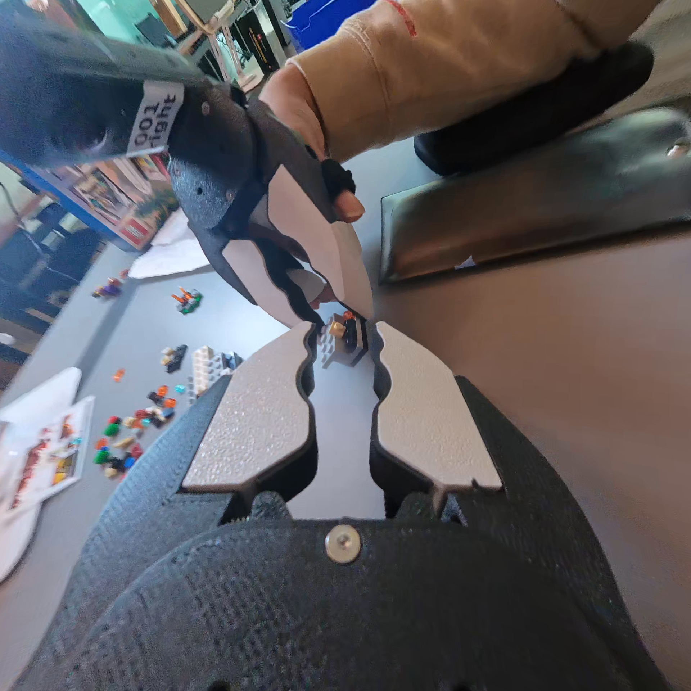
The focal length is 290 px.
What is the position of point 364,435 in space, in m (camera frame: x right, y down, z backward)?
(0.012, 0.058, -0.186)

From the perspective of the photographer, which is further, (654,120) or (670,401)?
(654,120)

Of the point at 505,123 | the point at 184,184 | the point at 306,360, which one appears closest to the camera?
the point at 306,360

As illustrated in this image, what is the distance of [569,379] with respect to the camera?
157mm

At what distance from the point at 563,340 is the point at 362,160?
1.024 feet

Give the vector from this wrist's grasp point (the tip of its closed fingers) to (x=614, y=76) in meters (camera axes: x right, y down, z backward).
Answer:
(0.214, -0.204, -0.085)

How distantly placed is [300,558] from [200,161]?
19.8 centimetres

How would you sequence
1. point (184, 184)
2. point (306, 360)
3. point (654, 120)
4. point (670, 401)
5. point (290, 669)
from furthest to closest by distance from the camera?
point (654, 120)
point (184, 184)
point (670, 401)
point (306, 360)
point (290, 669)

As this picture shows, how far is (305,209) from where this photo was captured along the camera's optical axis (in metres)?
0.15

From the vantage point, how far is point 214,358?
253 mm

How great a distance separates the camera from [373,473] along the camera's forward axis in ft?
0.25

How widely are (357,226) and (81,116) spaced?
0.22 metres

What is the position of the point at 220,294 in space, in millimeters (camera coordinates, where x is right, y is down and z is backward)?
(-143, -59, -333)

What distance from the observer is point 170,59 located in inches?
5.85

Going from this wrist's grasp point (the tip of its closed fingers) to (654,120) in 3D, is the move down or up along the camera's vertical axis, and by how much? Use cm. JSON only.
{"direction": "up", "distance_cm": 14.6}

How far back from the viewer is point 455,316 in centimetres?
20.3

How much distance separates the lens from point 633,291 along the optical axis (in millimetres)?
166

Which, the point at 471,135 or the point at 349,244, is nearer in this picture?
the point at 349,244

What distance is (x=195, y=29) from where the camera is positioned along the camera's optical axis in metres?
2.51

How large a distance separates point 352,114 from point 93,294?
1.526ft

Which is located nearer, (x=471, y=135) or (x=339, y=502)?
(x=339, y=502)

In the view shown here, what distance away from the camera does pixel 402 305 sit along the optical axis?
0.23 m

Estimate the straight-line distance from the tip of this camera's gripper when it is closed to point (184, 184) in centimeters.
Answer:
13.5

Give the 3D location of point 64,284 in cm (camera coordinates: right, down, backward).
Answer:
(-171.8, -37.0, -177.1)

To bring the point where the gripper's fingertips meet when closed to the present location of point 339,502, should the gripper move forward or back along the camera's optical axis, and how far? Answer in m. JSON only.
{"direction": "forward", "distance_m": 0.027}

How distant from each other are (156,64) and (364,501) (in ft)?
0.80

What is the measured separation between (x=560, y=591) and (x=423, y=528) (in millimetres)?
23
